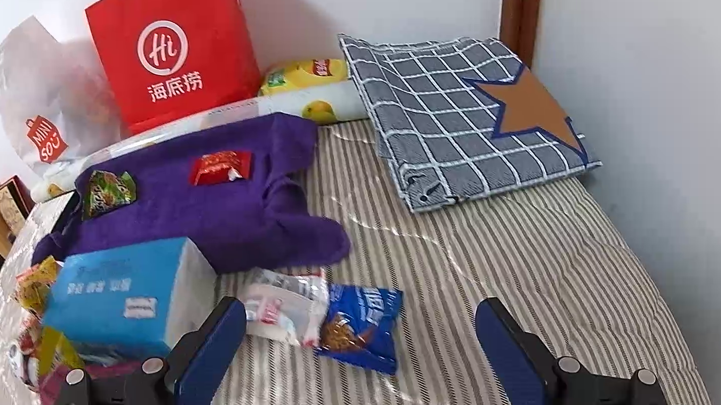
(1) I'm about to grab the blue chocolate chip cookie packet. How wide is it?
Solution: 44 millimetres.
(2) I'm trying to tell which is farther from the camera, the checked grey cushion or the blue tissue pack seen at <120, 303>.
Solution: The checked grey cushion.
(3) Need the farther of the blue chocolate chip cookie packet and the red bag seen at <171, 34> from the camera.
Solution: The red bag.
